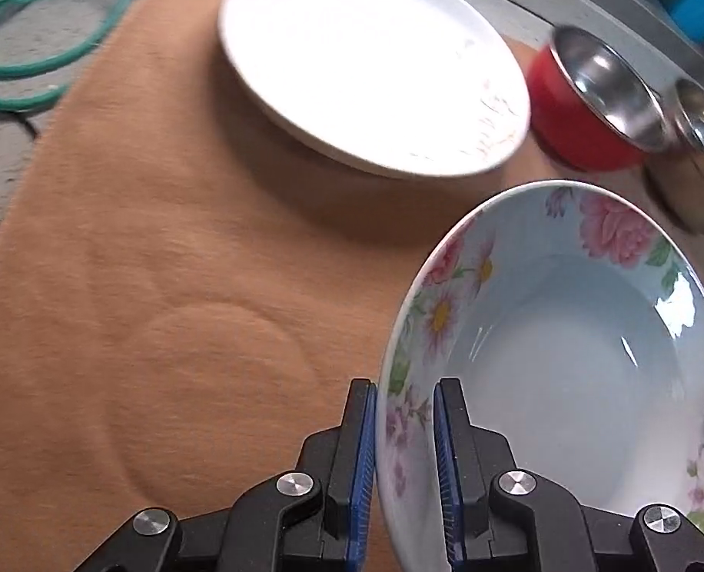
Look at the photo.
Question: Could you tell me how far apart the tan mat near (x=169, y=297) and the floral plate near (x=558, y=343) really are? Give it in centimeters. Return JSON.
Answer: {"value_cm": 15.2}

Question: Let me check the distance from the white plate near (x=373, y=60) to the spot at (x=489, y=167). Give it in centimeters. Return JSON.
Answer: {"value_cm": 10.3}

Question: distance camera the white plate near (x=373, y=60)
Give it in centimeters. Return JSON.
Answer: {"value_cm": 25.8}

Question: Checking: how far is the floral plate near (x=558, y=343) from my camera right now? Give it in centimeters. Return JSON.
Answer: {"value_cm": 16.6}

